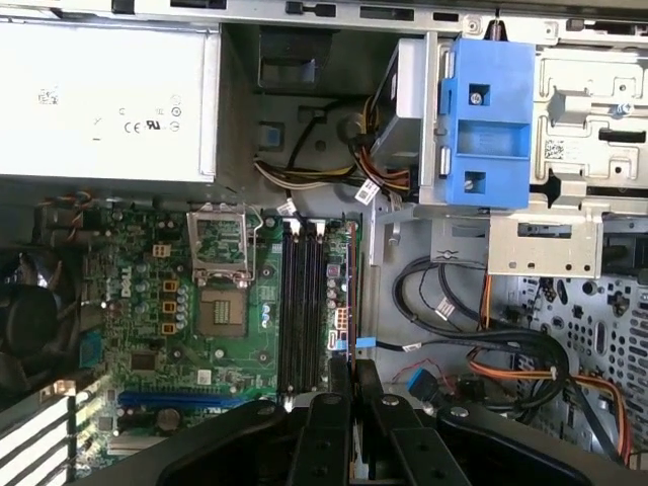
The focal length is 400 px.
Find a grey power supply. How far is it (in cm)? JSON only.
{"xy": [101, 100], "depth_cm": 20.2}
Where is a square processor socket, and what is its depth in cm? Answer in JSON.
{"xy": [221, 304], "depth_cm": 34.6}
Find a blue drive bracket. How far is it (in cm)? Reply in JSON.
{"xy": [489, 123], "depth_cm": 19.7}
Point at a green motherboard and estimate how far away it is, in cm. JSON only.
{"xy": [152, 304], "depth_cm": 34.5}
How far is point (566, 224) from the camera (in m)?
0.207
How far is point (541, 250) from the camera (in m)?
0.207
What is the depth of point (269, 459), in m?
0.104
